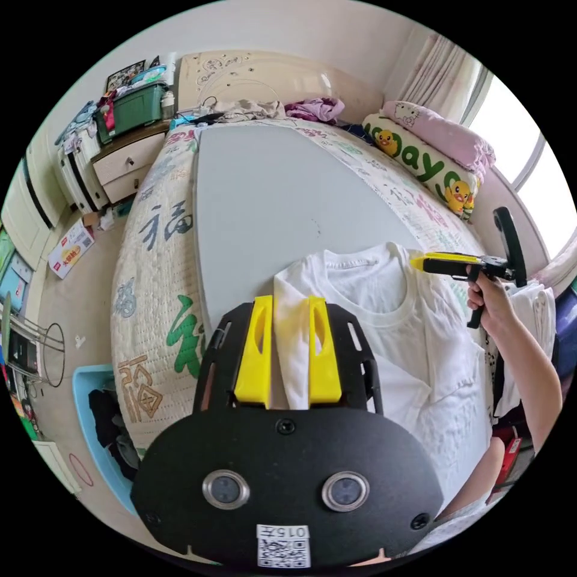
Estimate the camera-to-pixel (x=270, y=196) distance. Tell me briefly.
Seen from the camera, pixel (x=270, y=196) lies at a depth of 0.364 metres.
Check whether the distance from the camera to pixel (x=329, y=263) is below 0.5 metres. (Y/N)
Y
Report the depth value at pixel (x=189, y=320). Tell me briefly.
The depth of pixel (x=189, y=320) is 0.236 metres.
